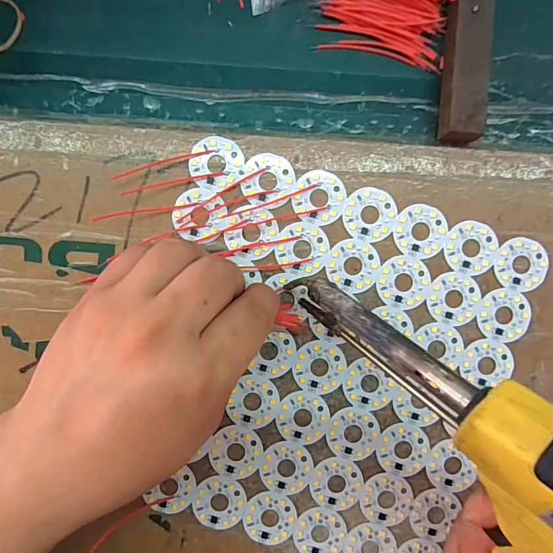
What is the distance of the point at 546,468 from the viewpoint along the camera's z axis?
0.13 metres

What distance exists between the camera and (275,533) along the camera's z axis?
22.3cm

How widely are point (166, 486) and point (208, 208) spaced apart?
6.39 inches

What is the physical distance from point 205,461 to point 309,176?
0.572 feet

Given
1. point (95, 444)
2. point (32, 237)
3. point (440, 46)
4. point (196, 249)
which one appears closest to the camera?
point (95, 444)

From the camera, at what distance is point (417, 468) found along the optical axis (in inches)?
9.14

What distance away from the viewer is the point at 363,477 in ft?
0.75

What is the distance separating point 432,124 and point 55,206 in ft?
0.73

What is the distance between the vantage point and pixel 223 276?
0.17 metres

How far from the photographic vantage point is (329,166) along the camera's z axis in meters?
0.23

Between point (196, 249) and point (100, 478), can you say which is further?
point (196, 249)

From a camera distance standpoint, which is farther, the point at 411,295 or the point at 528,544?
the point at 411,295

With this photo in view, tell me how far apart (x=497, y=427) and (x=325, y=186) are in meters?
0.14

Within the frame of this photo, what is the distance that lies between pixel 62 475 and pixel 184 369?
62mm

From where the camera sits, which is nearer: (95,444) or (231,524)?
(95,444)

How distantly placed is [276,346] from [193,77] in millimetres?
163

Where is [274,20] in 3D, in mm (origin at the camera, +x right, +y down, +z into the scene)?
(-2, -148, 233)

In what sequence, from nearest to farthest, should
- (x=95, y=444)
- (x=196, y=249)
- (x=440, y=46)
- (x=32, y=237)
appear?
(x=95, y=444), (x=196, y=249), (x=32, y=237), (x=440, y=46)

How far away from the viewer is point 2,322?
0.21m

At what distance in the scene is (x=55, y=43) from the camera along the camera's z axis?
0.22m

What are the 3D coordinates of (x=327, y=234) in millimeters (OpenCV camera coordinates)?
(28, -24, 229)

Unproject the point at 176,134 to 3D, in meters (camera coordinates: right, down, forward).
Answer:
(-0.058, -0.081, 0.223)

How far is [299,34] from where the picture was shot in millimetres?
235
